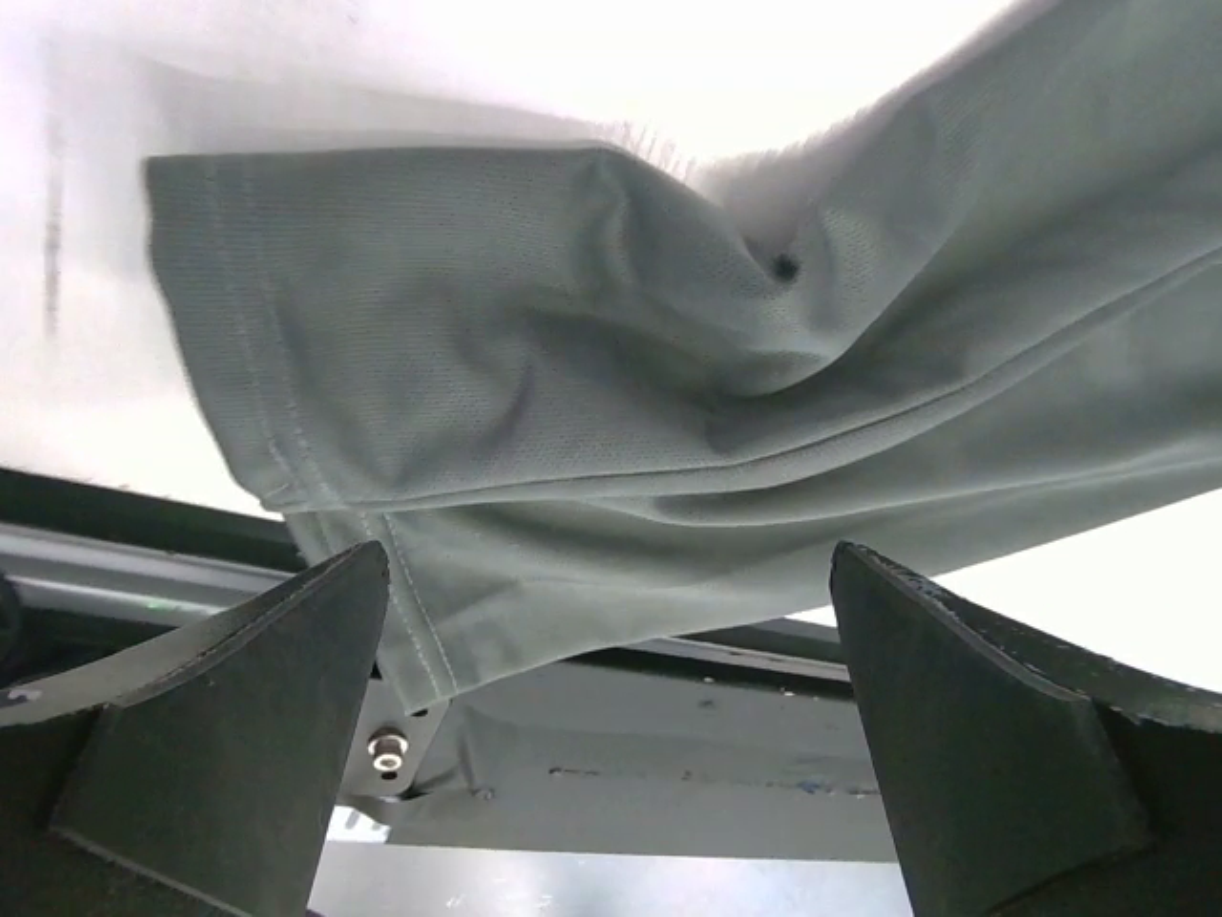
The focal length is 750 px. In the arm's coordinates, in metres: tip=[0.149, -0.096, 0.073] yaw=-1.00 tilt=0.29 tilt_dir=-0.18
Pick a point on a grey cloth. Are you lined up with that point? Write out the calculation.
Grey cloth: at (524, 367)
Spot straight below the gripper: (572, 426)
Error right in the picture ≈ -0.010 m
Error up in the picture ≈ 0.011 m
Picture right, in the arm's axes = (cos(yaw), sin(yaw)) = (cos(-1.00), sin(-1.00)) = (0.540, -0.841)
Picture up, in the arm's axes = (-sin(yaw), cos(yaw)) = (0.841, 0.540)
Move = error right × picture right + error up × picture up = -0.010 × (0.540, -0.841) + 0.011 × (0.841, 0.540) = (0.004, 0.014) m
Goal = tip + move = (0.149, -0.096) + (0.004, 0.014) = (0.153, -0.082) m
Distance to move = √(0.004² + 0.014²) = 0.015 m
Lined up (within 0.02 m)? 0.015 < 0.02, so yes
